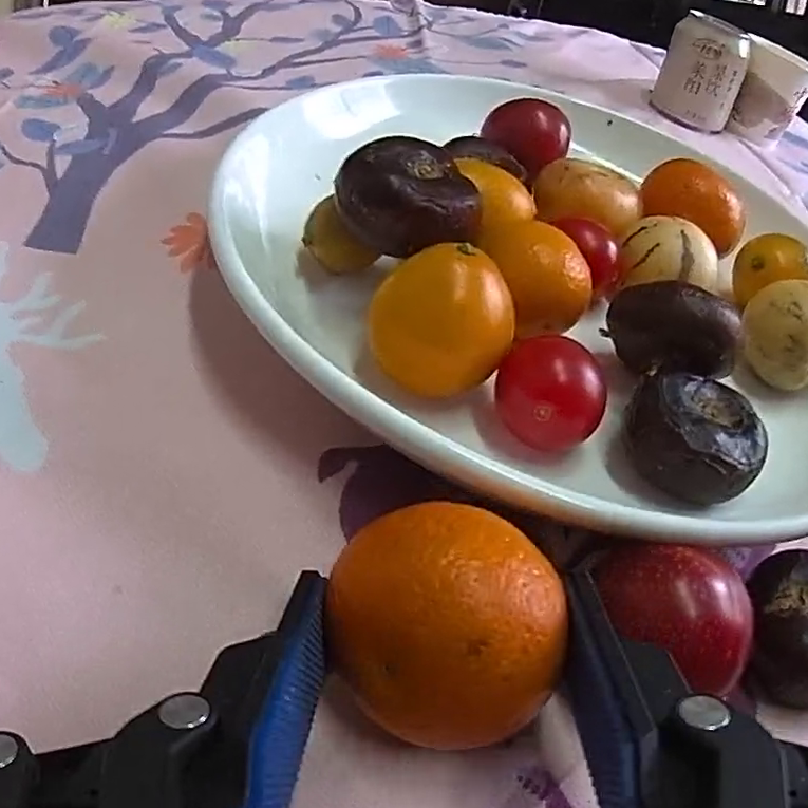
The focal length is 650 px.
What does the round bumpy orange at x=448, y=613 measure across, in centimeters? Answer: 4.1
Estimate depth: the round bumpy orange at x=448, y=613. [centimeters] Answer: 9.7
I want to know how far the pink cloth is from the camera. [centimeters] Answer: 13.5
Give an estimate of the distance between the pink cloth at x=2, y=470 and the round bumpy orange at x=448, y=613. [centimeters] Answer: 11.8
